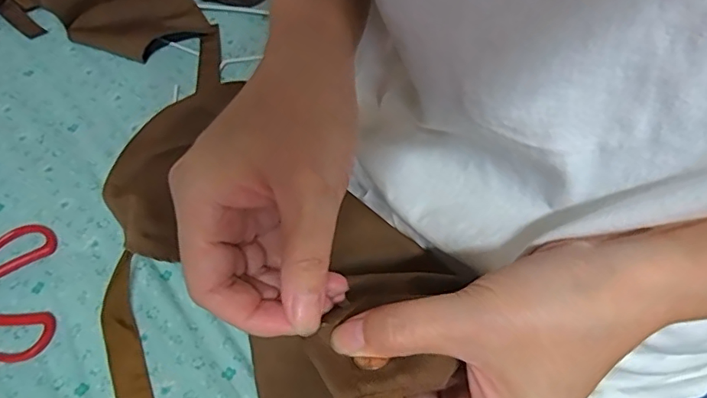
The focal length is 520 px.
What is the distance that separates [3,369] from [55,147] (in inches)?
9.90

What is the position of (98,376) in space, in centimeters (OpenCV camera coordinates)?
(-21.8, 15.3, 43.7)

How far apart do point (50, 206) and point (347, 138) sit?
1.506ft

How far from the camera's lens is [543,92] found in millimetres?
205

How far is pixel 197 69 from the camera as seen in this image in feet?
2.082

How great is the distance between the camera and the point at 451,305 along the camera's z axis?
18.7 cm

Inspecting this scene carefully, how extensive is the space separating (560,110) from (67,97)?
0.612 meters

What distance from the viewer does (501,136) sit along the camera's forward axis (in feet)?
0.756

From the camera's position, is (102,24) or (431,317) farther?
(102,24)

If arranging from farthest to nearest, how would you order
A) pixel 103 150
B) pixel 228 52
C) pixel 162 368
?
pixel 228 52 > pixel 103 150 > pixel 162 368

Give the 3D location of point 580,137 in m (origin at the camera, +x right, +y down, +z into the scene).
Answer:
(0.094, -0.025, 0.214)

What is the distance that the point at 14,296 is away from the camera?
1.594 feet

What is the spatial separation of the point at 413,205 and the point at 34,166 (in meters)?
0.466

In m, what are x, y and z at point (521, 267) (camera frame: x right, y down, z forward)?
(0.063, 0.026, 0.190)

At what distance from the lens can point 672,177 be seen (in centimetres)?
20.0

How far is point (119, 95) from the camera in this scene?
0.638 m

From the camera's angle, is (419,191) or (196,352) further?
(196,352)

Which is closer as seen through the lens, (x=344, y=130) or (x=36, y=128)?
(x=344, y=130)

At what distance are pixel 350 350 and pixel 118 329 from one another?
327 millimetres

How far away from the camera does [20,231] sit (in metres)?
0.524

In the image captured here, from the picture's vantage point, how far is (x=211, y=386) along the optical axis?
0.438 metres

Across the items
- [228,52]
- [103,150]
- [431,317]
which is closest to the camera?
[431,317]

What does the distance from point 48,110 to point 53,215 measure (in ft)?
0.520
